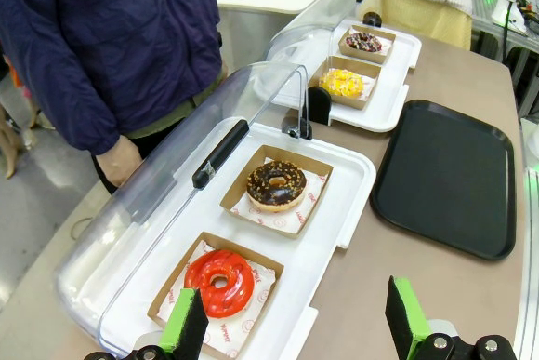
Would a 5 cm slot accommodate the chocolate donut at pixel <276, 185> widthwise?
(1) Yes (2) No

2

Between the red donut at pixel <223, 301> and the black tray, which is further from where the shot was taken?
(1) the red donut (2) the black tray

2

Checking: how far is the red donut at pixel <223, 301> from the white paper liner at pixel <227, 334>?
(1) 3.0 cm (2) 4.7 cm

2

